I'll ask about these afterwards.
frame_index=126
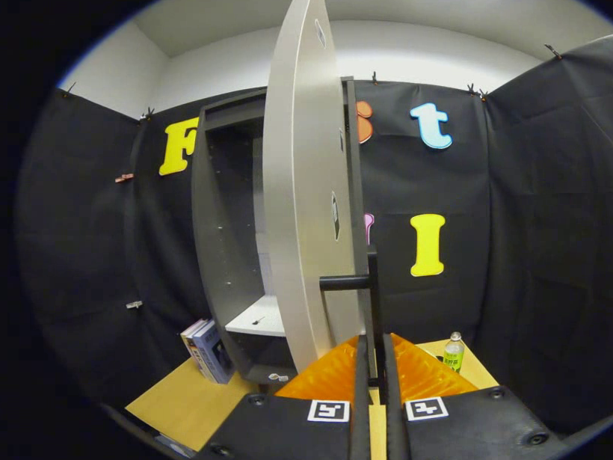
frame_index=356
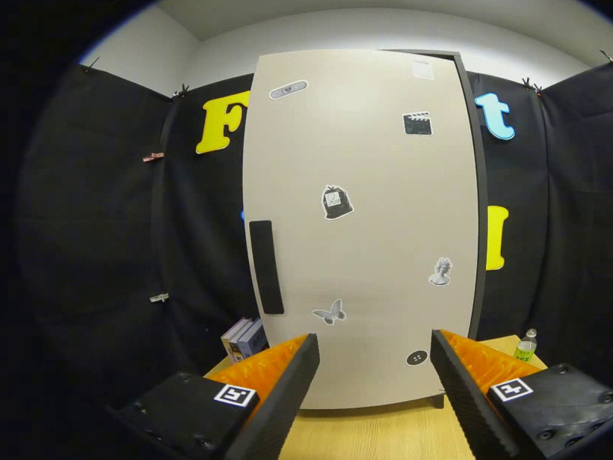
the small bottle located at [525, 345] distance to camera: 38 cm
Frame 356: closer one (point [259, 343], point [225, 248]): point [259, 343]
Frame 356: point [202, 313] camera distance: 84 cm
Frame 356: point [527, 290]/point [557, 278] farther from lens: point [527, 290]
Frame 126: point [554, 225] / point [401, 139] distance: 74 cm
